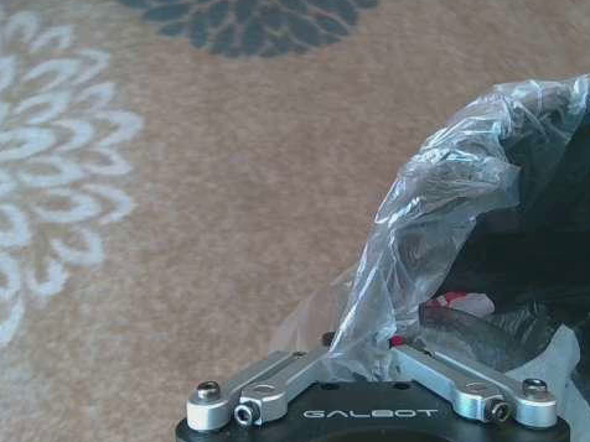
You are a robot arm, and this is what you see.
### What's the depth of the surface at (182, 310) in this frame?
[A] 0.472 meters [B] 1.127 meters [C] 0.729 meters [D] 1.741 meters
[A] 0.472 meters

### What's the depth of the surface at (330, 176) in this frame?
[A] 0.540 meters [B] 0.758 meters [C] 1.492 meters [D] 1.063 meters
[A] 0.540 meters

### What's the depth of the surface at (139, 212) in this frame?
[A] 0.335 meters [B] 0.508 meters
[B] 0.508 meters

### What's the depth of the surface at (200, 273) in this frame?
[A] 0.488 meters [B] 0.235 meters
[A] 0.488 meters

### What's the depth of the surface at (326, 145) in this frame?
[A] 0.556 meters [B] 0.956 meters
[A] 0.556 meters

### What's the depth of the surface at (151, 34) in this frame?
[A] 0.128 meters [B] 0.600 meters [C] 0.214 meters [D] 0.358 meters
[B] 0.600 meters

